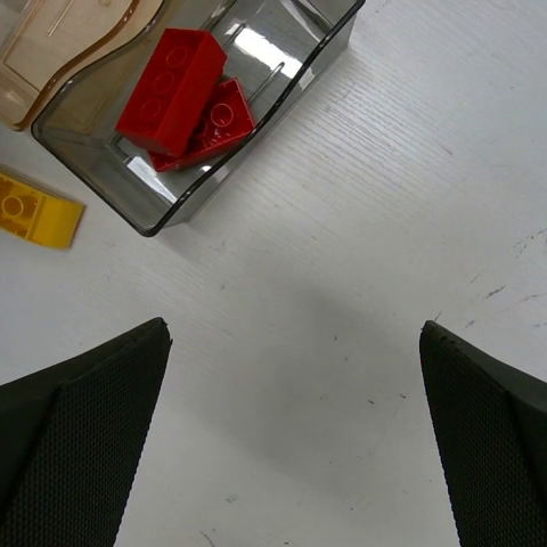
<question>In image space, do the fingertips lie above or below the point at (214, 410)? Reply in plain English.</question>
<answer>In the photo, the fingertips are above the point at (214, 410).</answer>
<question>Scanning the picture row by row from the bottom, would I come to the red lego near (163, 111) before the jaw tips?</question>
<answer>No.</answer>
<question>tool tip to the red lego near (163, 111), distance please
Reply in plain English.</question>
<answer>Around 14.7 centimetres to the red lego near (163, 111).</answer>
